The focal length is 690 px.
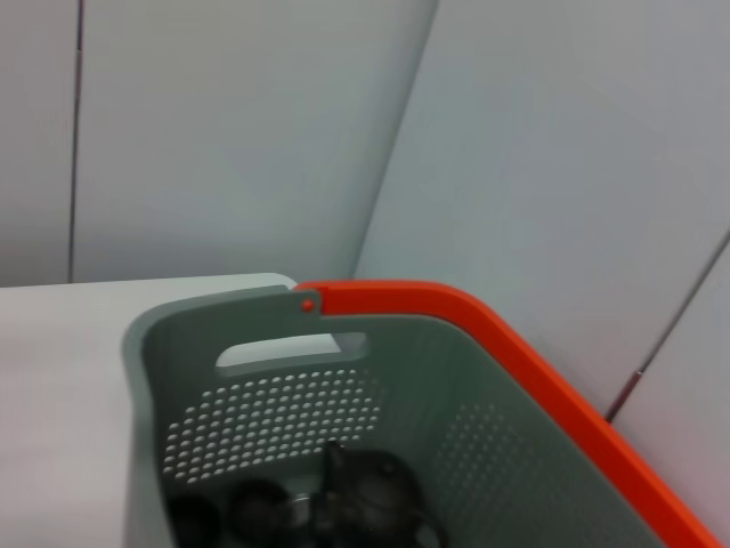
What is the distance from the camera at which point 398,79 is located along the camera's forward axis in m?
0.732

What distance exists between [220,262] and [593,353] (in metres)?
0.432

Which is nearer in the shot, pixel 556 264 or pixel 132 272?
pixel 556 264

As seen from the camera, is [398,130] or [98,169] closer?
[98,169]

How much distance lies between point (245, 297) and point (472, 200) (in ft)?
1.022

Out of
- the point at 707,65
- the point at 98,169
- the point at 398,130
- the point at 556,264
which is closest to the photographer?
the point at 707,65

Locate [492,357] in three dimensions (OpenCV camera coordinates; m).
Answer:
(0.085, 0.056, 0.489)

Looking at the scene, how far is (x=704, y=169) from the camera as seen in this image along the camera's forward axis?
0.448 metres

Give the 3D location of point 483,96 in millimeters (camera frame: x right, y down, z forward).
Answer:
(103, -168, 641)

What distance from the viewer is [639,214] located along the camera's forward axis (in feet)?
1.620

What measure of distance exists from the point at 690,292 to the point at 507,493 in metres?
0.185

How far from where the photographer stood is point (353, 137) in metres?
0.752

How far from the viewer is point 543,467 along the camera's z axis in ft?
1.506

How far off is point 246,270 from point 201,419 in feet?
1.213

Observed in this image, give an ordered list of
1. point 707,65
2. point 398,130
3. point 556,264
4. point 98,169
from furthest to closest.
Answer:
point 398,130 → point 98,169 → point 556,264 → point 707,65

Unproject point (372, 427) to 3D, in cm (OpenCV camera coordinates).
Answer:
(0.0, 11.9, 55.3)

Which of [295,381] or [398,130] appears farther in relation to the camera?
[398,130]

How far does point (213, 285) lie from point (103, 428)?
0.219 meters

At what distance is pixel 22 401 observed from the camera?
544mm

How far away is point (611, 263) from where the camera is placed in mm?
517

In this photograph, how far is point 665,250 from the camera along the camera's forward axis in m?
0.475

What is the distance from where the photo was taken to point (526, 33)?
0.587 meters

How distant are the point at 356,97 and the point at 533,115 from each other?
0.212 metres
